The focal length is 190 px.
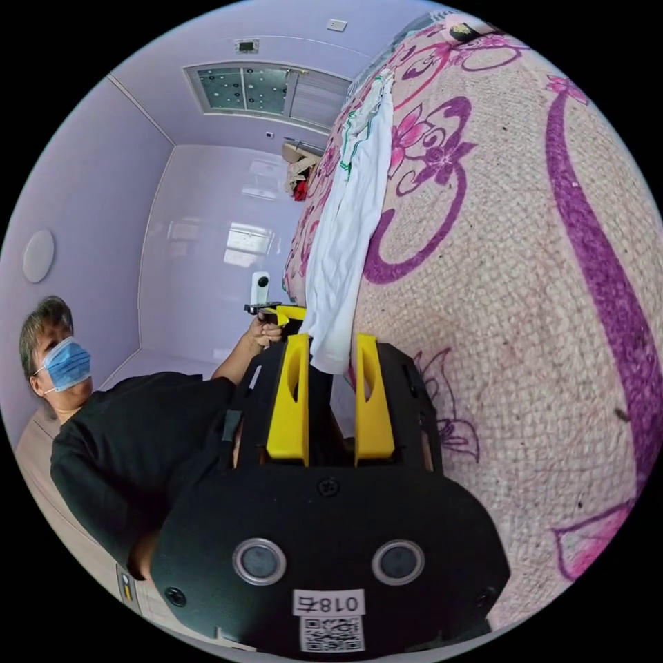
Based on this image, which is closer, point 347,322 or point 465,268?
point 465,268

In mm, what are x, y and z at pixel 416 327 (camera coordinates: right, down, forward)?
(51, -7, 114)

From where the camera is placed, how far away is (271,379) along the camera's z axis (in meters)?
0.085

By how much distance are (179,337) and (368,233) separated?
127.54 inches

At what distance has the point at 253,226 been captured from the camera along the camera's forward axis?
7.072ft

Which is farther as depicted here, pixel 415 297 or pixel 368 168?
pixel 368 168

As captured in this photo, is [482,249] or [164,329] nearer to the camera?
[482,249]

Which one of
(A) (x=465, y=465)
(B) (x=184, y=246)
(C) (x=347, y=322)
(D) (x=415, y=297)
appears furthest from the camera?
(B) (x=184, y=246)

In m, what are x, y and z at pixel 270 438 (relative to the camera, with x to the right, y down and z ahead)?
(-0.023, 0.035, 0.062)

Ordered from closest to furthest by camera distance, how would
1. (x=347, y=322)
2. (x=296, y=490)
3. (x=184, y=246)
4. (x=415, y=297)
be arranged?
(x=296, y=490)
(x=415, y=297)
(x=347, y=322)
(x=184, y=246)

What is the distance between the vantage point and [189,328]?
2.400m

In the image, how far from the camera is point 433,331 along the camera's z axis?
101 millimetres

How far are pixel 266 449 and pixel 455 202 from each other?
163 millimetres

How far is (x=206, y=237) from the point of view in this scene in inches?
80.39

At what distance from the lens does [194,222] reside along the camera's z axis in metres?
1.928

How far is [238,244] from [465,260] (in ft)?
8.983

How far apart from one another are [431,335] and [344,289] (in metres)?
0.118

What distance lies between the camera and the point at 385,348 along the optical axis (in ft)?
0.344

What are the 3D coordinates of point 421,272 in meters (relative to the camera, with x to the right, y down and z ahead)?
(0.055, -0.041, 0.111)

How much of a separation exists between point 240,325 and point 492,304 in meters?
2.851

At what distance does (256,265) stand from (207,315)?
989 mm

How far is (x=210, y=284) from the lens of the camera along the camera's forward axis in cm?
226.2

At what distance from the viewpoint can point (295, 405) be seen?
7.4cm
